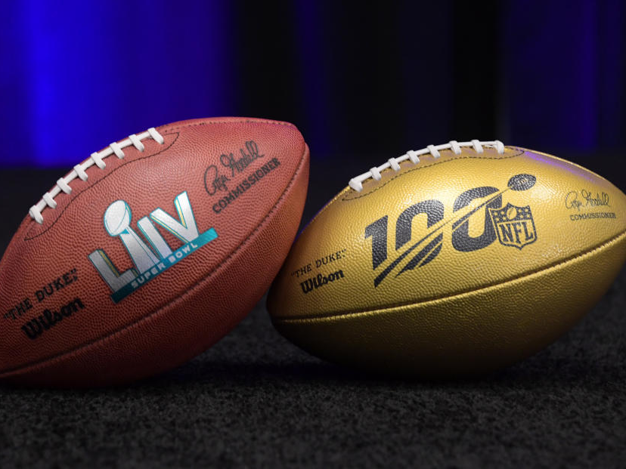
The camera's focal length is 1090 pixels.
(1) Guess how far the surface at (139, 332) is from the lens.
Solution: Approx. 746 millimetres
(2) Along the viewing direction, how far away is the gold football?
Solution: Approx. 754 millimetres
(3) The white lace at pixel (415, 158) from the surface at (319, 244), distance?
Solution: Approx. 98 millimetres
